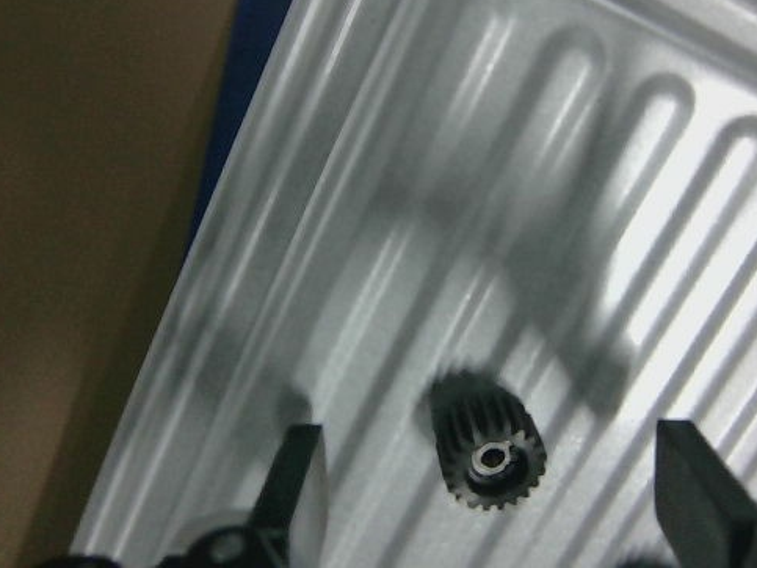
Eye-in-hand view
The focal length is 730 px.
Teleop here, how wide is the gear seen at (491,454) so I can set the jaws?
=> Approximately 2.0 cm.
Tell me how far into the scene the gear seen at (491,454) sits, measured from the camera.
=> It's about 15.2 cm away.
